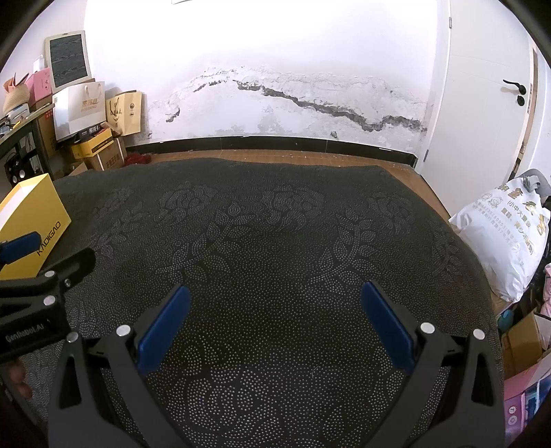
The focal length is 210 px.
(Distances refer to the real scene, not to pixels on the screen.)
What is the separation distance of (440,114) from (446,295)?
1.558 m

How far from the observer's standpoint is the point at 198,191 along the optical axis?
0.317m

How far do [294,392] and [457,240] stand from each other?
1.102 ft

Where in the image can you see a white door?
(489, 86)

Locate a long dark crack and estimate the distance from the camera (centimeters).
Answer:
(327,107), 127.8 centimeters

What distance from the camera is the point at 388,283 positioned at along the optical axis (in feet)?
0.674

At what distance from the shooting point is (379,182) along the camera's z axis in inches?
14.54

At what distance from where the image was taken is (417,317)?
17.1cm

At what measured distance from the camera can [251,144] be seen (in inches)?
58.17

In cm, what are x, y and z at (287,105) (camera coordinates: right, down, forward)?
(6.8, -82.8, 128.5)

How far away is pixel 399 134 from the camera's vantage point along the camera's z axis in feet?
4.424

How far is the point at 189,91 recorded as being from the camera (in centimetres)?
118.6

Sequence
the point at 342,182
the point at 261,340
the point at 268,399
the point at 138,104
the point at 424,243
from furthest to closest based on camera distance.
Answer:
the point at 138,104, the point at 342,182, the point at 424,243, the point at 261,340, the point at 268,399

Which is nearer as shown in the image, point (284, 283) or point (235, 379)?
point (235, 379)

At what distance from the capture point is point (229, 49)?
3.268ft

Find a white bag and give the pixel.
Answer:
[506, 238]

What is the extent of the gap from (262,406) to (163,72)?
1.746m

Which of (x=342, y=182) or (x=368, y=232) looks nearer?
(x=368, y=232)

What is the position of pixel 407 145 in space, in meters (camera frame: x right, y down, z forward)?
(1.053, -0.657, 1.387)

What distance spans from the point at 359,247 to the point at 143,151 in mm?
1852
